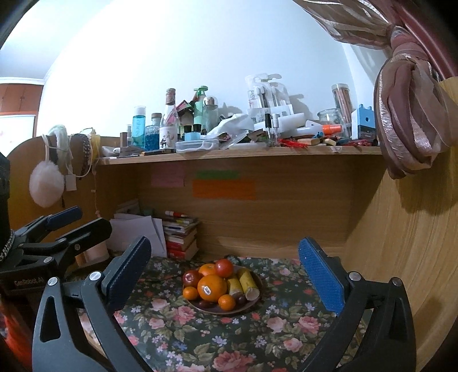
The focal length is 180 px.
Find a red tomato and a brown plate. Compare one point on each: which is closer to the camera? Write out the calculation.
Red tomato: pixel (224, 268), depth ≈ 38.3 cm
Brown plate: pixel (221, 312), depth ≈ 30.0 cm
Depths: 30.0 < 38.3
Answer: brown plate
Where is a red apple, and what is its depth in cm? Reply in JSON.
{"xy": [191, 278], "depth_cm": 37.8}
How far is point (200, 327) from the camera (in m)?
0.27
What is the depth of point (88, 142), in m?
0.39
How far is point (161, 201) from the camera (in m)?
0.64
